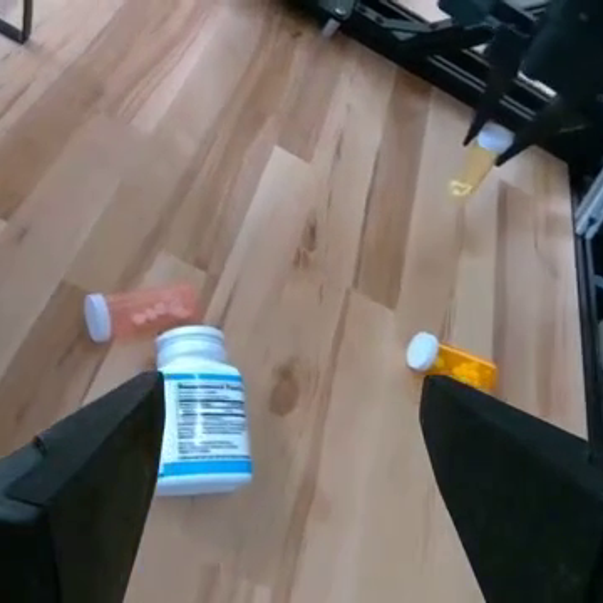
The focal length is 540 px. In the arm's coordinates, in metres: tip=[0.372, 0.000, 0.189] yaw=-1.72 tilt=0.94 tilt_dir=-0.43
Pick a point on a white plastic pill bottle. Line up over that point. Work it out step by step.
White plastic pill bottle: pixel (205, 468)
Spot straight below the gripper: (132, 536)
Error right in the picture ≈ 0.025 m
Error up in the picture ≈ 0.027 m
Picture right, in the arm's axes = (cos(yaw), sin(yaw)) = (cos(-1.72), sin(-1.72)) = (-0.149, -0.989)
Picture up, in the arm's axes = (-sin(yaw), cos(yaw)) = (0.989, -0.149)
Move = error right × picture right + error up × picture up = 0.025 × (-0.149, -0.989) + 0.027 × (0.989, -0.149) = (0.023, -0.029) m
New position = tip + move = (0.372, 0.000) + (0.023, -0.029) = (0.395, -0.029) m
Length of the move = √(0.023² + (-0.029)²) = 0.037 m
Lined up before the move (within 0.02 m)? 0.037 ≥ 0.02, so no
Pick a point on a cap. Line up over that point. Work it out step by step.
Cap: pixel (96, 310)
Spot straight below the gripper: (132, 536)
Error right in the picture ≈ -0.037 m
Error up in the picture ≈ 0.109 m
Picture right, in the arm's axes = (cos(yaw), sin(yaw)) = (cos(-1.72), sin(-1.72)) = (-0.149, -0.989)
Picture up, in the arm's axes = (-sin(yaw), cos(yaw)) = (0.989, -0.149)
Move = error right × picture right + error up × picture up = -0.037 × (-0.149, -0.989) + 0.109 × (0.989, -0.149) = (0.113, 0.020) m
New position = tip + move = (0.372, 0.000) + (0.113, 0.020) = (0.485, 0.020) m
Length of the move = √(0.113² + 0.020²) = 0.115 m
Lined up before the move (within 0.02 m)? 0.115 ≥ 0.02, so no
